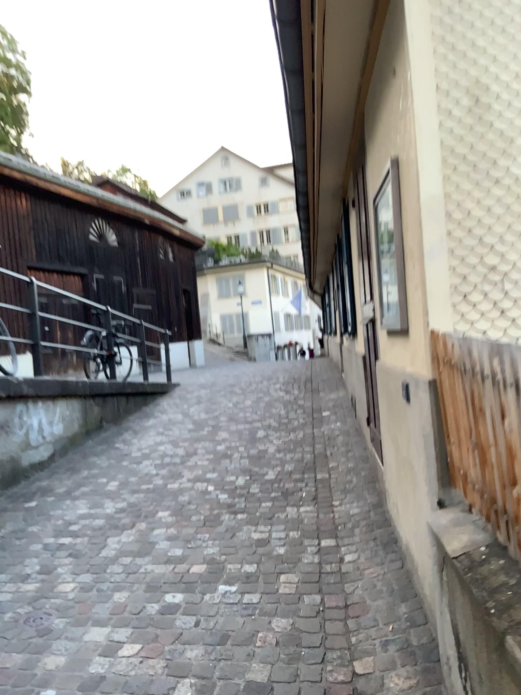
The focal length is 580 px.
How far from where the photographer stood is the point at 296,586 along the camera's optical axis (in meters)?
2.78

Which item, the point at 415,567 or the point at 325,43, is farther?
the point at 325,43

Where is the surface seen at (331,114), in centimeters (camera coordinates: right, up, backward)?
(49, 154, -397)

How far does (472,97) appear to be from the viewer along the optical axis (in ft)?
6.47

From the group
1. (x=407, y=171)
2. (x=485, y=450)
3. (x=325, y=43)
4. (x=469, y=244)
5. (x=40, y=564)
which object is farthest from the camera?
(x=40, y=564)

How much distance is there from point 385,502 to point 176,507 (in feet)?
4.68

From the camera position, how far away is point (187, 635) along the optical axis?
2459mm

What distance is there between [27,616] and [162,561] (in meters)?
0.72

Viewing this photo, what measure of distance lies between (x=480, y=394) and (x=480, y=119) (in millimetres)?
1001

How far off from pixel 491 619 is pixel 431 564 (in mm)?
596

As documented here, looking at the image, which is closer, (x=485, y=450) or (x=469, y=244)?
(x=485, y=450)

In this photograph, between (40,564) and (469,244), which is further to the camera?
(40,564)

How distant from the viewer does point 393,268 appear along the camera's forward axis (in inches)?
105

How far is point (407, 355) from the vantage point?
2.62 m

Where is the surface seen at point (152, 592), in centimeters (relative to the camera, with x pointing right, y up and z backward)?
(-52, -123, -284)

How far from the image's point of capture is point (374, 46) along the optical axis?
2807 millimetres

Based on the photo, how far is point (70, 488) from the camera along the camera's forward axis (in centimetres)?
462

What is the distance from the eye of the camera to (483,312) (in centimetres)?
199

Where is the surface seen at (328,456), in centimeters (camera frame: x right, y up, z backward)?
(59, -99, -497)

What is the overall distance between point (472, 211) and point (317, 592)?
1.82 meters

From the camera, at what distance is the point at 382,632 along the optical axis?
2.33 metres

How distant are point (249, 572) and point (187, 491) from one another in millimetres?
1462

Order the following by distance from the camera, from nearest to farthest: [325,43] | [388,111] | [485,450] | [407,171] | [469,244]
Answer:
1. [485,450]
2. [469,244]
3. [407,171]
4. [388,111]
5. [325,43]
